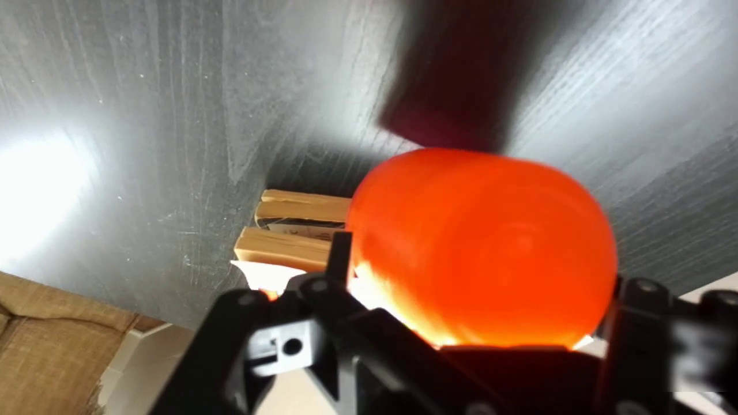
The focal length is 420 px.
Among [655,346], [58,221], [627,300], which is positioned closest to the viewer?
[655,346]

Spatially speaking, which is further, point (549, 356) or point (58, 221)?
point (58, 221)

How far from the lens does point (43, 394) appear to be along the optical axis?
3.073 feet

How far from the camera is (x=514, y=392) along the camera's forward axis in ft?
0.273

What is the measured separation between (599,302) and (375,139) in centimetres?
12.7

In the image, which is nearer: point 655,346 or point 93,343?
point 655,346

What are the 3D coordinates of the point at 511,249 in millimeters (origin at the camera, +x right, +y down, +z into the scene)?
(41, 12, 125)

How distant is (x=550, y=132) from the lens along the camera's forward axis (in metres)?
0.194

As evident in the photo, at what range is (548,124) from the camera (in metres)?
0.191

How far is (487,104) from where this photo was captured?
0.617 feet

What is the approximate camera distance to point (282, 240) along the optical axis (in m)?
0.233

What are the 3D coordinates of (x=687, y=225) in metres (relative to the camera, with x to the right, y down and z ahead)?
(0.167, 0.009, 0.224)

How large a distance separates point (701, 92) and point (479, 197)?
11.4 cm

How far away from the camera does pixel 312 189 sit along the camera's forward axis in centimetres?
25.3

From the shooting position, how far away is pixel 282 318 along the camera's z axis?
11.2 centimetres

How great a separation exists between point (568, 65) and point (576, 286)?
0.092 m

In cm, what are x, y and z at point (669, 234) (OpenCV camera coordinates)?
(16.2, 1.4, 23.1)

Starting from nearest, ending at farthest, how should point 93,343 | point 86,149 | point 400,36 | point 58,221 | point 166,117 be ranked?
1. point 400,36
2. point 166,117
3. point 86,149
4. point 58,221
5. point 93,343

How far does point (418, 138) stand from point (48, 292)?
1143 millimetres

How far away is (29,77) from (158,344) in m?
2.139

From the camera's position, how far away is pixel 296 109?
8.20 inches

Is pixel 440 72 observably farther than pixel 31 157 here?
No

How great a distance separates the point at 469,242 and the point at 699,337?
64mm
